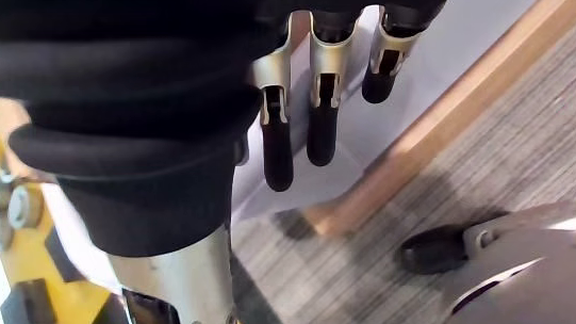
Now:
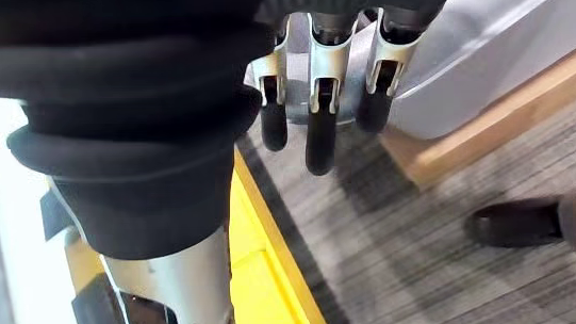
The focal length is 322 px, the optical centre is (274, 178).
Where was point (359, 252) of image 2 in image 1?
[312, 297]
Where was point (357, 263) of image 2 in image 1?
[312, 309]
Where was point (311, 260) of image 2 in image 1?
[271, 313]
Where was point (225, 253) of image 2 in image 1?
on the gripper
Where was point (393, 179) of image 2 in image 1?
hidden
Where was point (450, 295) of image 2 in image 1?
out of view
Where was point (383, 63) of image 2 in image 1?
on the gripper
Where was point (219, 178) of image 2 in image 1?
on the gripper
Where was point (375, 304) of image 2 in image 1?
out of view
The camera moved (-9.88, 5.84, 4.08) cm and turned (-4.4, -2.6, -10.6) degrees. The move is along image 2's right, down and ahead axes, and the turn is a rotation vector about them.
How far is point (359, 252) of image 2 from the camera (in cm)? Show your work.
Same point in image 1: (312, 297)
Lens distortion: small
With the camera's turn undone = (312, 297) rotated by (4.4, 2.6, 10.6) degrees = (306, 276)
Parallax in x = 306 - 359 = -53 px
Pixels from centre = 306 - 274 = 32 px
Depth = (focal length * move right - pixels from centre * move ahead) / parallax = (322 * (-9.88) - 32 * 4.08) / (-53) = (-3181.36 - 130.56) / (-53) = -3311.92 / (-53) = 62.5 cm
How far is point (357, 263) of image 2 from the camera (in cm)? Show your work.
Same point in image 1: (312, 309)
Lens distortion: small
With the camera's turn undone = (312, 309) rotated by (4.4, 2.6, 10.6) degrees = (304, 288)
Parallax in x = 304 - 357 = -53 px
Pixels from centre = 304 - 274 = 30 px
Depth = (focal length * move right - pixels from centre * move ahead) / parallax = (322 * (-9.88) - 30 * 4.08) / (-53) = (-3181.36 - 122.4) / (-53) = -3303.76 / (-53) = 62.3 cm
